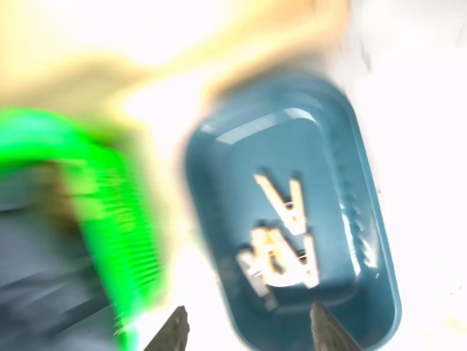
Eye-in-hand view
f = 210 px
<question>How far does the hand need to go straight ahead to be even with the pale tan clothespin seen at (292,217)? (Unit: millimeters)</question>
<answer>157 millimeters.</answer>
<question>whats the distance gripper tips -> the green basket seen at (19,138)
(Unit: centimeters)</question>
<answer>31.9 centimeters.</answer>
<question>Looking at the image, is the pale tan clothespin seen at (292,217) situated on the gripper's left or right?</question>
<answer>Right.</answer>
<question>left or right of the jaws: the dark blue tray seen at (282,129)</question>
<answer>Right.</answer>
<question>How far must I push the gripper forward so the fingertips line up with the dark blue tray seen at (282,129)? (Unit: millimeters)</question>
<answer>196 millimeters.</answer>
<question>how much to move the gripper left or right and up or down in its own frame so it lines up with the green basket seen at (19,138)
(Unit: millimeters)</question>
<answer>Left 262 millimeters, then up 33 millimeters.</answer>
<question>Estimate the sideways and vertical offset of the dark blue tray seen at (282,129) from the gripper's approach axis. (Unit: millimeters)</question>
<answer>Right 43 millimeters, then up 40 millimeters.</answer>
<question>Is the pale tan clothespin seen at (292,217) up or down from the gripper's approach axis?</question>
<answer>Down.</answer>
